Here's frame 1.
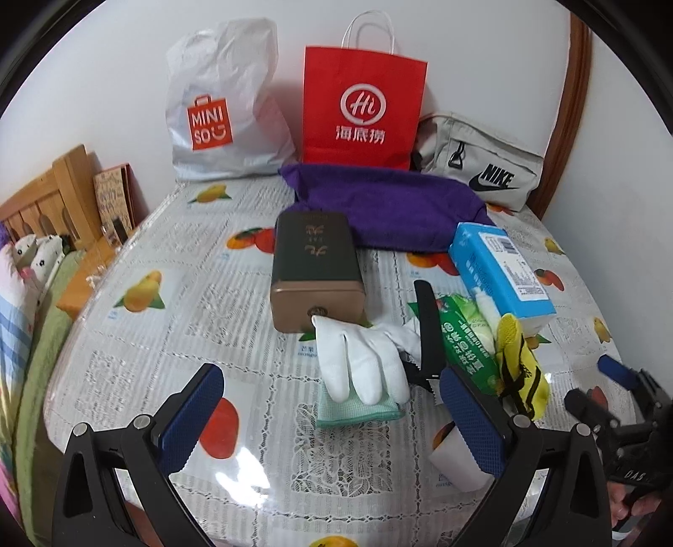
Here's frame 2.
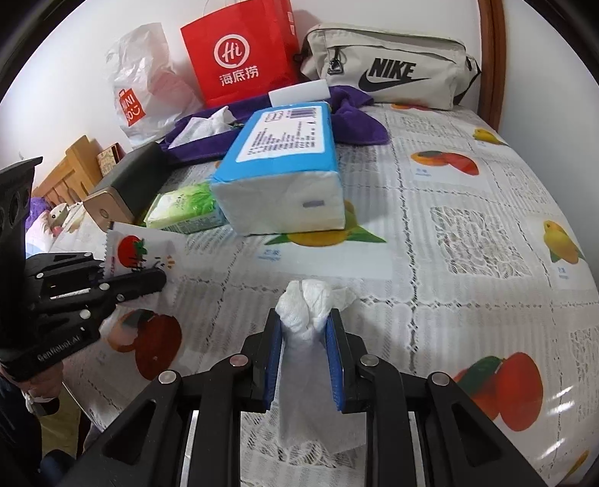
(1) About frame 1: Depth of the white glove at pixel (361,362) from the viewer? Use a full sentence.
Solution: The white glove at pixel (361,362) is at a depth of 19.5 cm.
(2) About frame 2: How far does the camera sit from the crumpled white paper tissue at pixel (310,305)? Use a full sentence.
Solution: Along the camera's viewing axis, the crumpled white paper tissue at pixel (310,305) is 11.0 cm out.
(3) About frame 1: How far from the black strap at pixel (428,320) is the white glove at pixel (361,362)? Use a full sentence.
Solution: The Euclidean distance from the white glove at pixel (361,362) to the black strap at pixel (428,320) measures 7.7 cm.
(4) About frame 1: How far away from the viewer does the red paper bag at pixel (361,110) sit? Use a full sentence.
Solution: Judging by eye, the red paper bag at pixel (361,110) is 39.6 cm from the camera.
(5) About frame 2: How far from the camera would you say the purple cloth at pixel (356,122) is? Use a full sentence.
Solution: The camera sees the purple cloth at pixel (356,122) at a depth of 25.2 cm.
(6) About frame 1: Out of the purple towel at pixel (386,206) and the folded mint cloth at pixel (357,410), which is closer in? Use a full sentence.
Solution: From the camera's viewpoint, the closer of the purple towel at pixel (386,206) and the folded mint cloth at pixel (357,410) is the folded mint cloth.
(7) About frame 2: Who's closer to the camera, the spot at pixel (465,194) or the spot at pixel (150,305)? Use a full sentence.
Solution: Of the two, the spot at pixel (465,194) and the spot at pixel (150,305), the one nearest the camera is the spot at pixel (150,305).
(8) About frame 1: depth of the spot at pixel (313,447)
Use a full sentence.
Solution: The camera depth at the spot at pixel (313,447) is 17.5 cm.
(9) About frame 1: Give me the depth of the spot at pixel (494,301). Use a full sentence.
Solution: Measured from the camera, the spot at pixel (494,301) is 24.7 cm away.
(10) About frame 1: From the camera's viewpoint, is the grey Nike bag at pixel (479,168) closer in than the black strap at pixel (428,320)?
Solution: No
